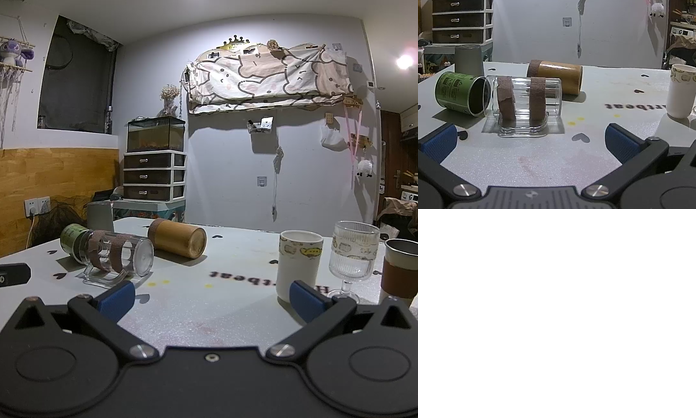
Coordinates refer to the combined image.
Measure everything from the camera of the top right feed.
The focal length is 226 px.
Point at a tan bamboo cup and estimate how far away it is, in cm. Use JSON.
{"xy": [568, 77], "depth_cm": 49.1}
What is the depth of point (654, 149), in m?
0.081
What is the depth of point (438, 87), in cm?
39.7
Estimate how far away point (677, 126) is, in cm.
34.9
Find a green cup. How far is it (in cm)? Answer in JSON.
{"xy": [460, 93], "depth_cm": 37.8}
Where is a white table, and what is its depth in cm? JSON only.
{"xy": [531, 163], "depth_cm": 28.1}
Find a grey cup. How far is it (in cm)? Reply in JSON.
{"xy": [468, 60], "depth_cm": 47.3}
